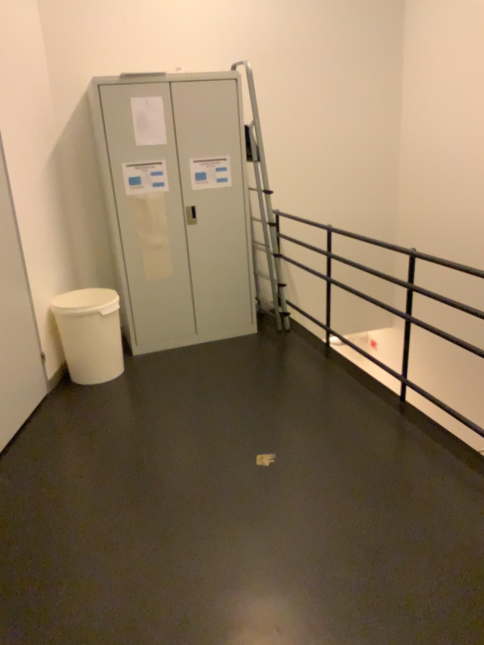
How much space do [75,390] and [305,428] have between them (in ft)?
5.19

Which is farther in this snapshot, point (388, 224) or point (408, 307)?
point (388, 224)

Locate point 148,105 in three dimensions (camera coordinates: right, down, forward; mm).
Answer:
(-607, -1381, 3559)

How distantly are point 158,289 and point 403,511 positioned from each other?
2372 millimetres

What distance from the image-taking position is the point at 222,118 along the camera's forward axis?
12.4ft

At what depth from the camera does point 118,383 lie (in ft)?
11.9

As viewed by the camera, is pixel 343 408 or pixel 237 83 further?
pixel 237 83

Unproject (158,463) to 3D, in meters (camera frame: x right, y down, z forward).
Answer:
(-0.41, 0.73, 2.68)

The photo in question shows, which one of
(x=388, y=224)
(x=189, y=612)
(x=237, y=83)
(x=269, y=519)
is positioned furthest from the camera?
(x=388, y=224)

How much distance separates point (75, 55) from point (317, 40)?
1.89 metres

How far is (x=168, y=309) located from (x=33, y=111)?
1604 millimetres

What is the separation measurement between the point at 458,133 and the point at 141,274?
2.59 meters

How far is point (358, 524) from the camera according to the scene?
2.18m

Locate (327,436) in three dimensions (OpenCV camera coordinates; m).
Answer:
(0.45, 0.63, 2.82)

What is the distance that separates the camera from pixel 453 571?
193cm

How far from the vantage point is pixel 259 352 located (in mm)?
3938

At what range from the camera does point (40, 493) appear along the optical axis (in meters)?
2.50

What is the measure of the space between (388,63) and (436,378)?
8.81 feet

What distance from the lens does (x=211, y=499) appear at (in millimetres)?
2389

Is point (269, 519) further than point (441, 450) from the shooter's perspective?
No

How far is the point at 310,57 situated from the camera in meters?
4.35

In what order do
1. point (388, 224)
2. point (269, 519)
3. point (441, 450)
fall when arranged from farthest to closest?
point (388, 224) → point (441, 450) → point (269, 519)

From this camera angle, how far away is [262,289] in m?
4.26
